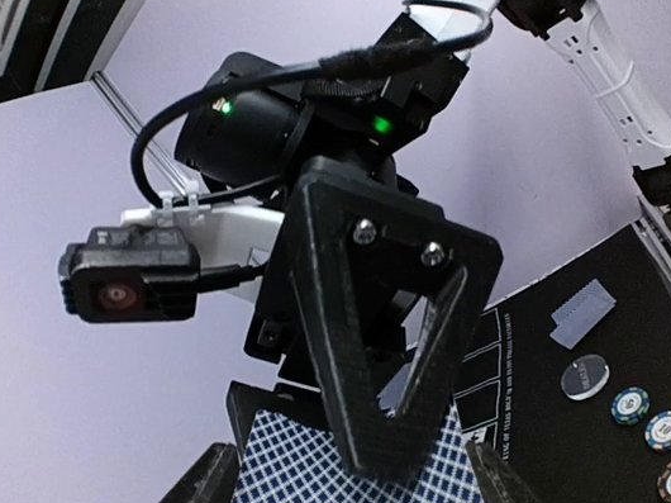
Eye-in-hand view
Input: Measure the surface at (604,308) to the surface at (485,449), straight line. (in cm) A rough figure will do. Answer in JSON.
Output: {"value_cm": 51}
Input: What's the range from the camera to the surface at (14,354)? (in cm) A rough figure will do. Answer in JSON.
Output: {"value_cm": 53}
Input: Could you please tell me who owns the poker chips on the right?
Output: The photo doesn't show who owns the poker chips.
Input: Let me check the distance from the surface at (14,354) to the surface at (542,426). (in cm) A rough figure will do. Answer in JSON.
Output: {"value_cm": 74}
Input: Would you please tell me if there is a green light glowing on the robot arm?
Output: Yes, there is.
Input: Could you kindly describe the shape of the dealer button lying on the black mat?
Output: It is round and flat, like a disc.
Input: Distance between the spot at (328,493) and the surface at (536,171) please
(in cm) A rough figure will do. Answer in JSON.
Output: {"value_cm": 71}
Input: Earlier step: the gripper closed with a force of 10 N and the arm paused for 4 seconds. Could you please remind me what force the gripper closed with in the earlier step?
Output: It was 10 N.
